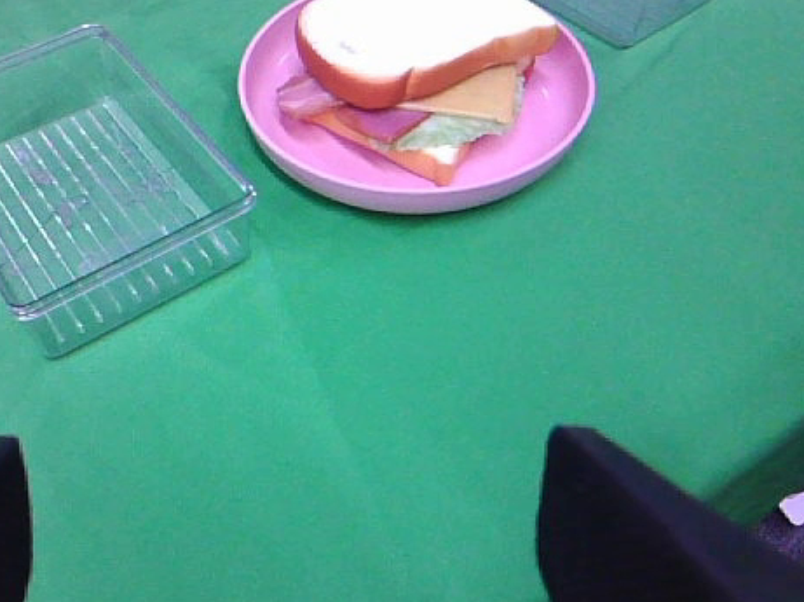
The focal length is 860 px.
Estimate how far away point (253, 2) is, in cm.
63.3
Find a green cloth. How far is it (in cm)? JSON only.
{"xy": [286, 470], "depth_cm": 38.8}
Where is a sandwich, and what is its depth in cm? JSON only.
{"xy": [417, 51], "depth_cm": 49.1}
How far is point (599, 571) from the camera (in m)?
0.10
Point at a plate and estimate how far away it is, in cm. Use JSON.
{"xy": [325, 163], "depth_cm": 51.0}
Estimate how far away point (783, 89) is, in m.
0.53
